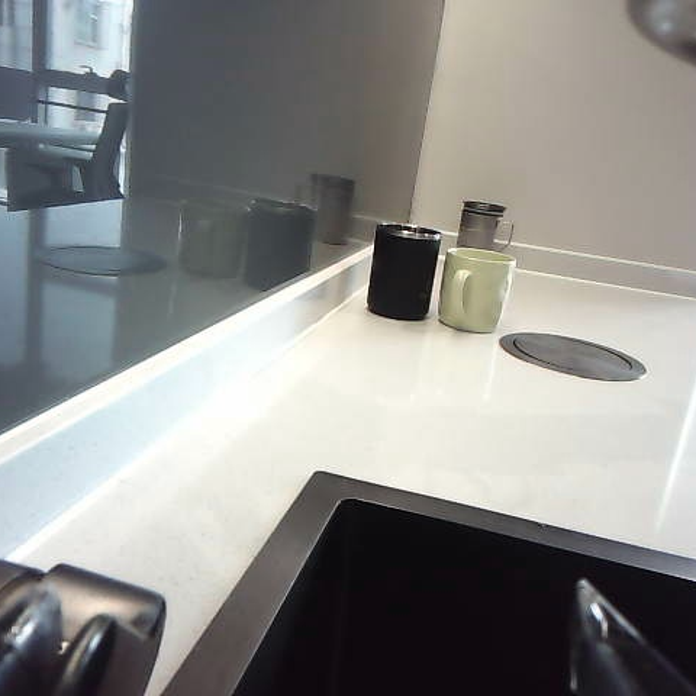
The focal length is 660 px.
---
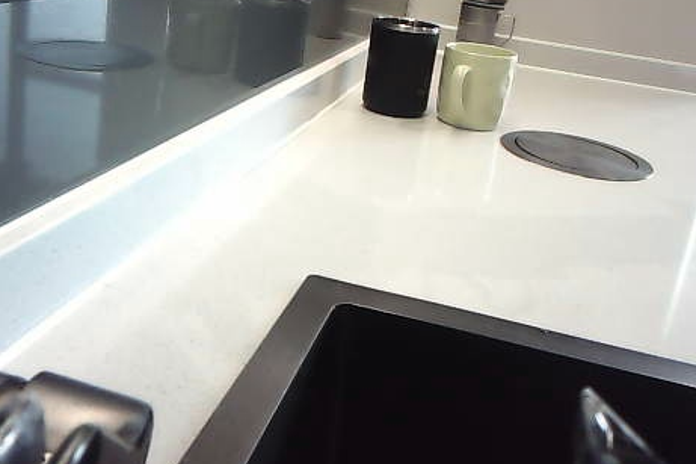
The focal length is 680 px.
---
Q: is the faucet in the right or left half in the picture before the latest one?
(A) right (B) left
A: (B)
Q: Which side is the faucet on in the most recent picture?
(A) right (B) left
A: (B)
